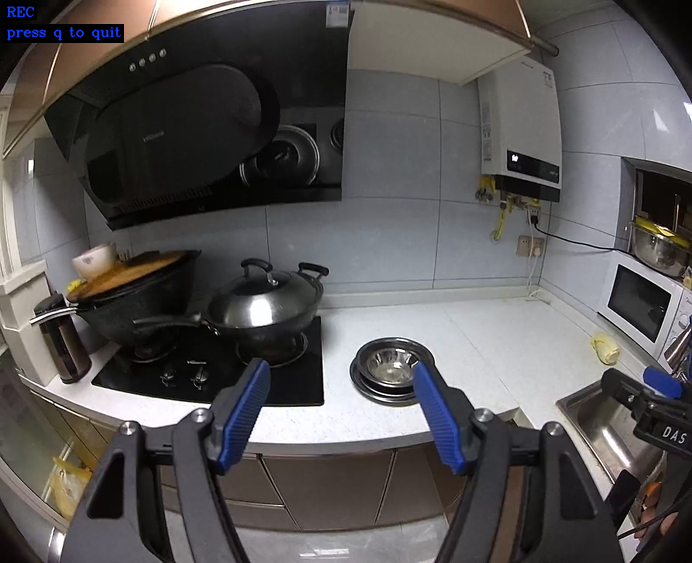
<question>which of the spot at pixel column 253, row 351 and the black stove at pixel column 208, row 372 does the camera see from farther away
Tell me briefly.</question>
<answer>The spot at pixel column 253, row 351, by depth.</answer>
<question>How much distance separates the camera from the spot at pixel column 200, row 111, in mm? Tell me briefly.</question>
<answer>Around 385 millimeters.</answer>
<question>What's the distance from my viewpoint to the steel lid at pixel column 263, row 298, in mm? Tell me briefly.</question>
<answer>Estimated at 572 millimeters.</answer>
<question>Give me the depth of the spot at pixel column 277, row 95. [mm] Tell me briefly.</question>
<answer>Roughly 470 millimeters from the viewpoint.</answer>
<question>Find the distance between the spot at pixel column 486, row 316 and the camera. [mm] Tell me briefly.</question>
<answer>852 millimeters or so.</answer>
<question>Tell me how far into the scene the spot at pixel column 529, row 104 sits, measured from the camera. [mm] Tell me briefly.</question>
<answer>570 millimeters from the camera.</answer>
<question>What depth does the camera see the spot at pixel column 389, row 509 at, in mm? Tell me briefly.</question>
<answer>It's 642 millimeters away.</answer>
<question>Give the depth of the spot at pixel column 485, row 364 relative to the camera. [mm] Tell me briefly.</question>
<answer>618 millimeters or so.</answer>
